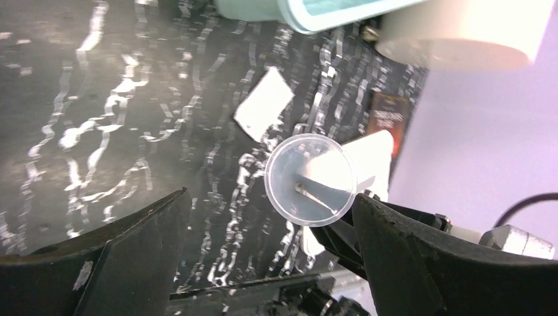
Assess if the spot at pixel (453, 185) is at a larger distance from the camera than the spot at pixel (250, 180). Return a boolean. Answer: True
How far away from the viewer does the spot at pixel (426, 210) sit, in cm? Answer: 75.4
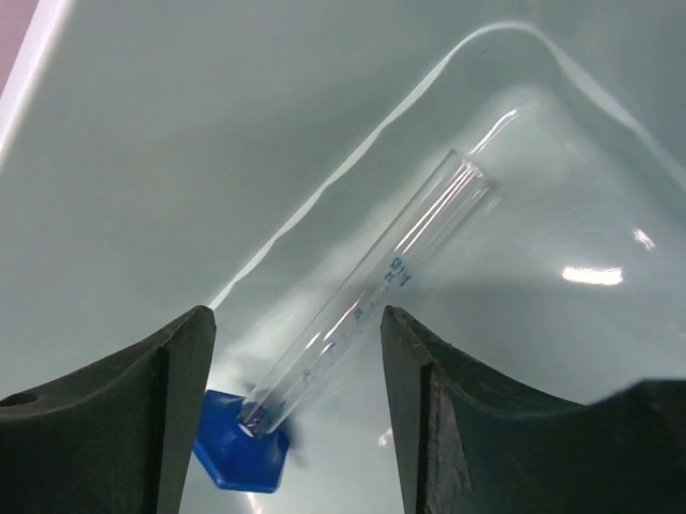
Assess if the spot at pixel (306, 242) is at a larger distance from the camera than the spot at pixel (197, 484). Return a boolean. Answer: False
How far away from the viewer does the spot at pixel (561, 253) sit, in cm? Answer: 16.4
